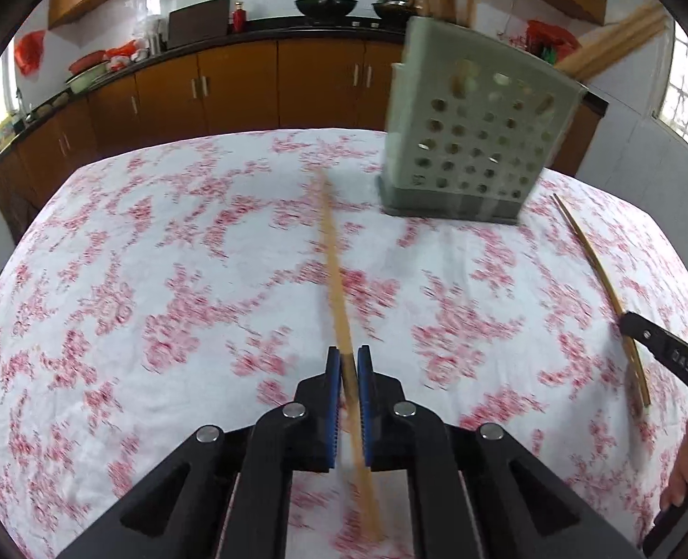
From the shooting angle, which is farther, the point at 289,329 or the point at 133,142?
the point at 133,142

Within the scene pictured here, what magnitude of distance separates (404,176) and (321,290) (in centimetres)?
9.4

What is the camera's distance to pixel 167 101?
934mm

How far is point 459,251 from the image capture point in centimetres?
17.7

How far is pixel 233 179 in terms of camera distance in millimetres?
213

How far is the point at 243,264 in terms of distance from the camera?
15.7 cm

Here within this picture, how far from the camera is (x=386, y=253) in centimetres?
17.0

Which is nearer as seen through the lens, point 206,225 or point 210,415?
point 210,415

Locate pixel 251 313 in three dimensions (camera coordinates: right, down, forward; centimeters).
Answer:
(-4.7, 1.7, 13.7)

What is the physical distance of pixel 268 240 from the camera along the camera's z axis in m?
0.171

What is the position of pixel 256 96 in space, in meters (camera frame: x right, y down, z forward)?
(-0.392, -0.818, 1.015)

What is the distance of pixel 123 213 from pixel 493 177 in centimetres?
30.2

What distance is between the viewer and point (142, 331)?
0.123 metres

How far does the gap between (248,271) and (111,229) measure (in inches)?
5.81

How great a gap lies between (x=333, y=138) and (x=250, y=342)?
0.231 meters

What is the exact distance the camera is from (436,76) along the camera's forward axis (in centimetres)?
11.6

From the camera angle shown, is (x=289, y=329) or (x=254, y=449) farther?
(x=289, y=329)

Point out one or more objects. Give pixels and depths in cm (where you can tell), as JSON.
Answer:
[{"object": "window", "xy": [686, 94]}, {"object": "long wooden chopstick", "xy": [333, 261], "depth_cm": 16.0}, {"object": "grey-green perforated utensil holder", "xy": [468, 138], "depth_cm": 14.8}]
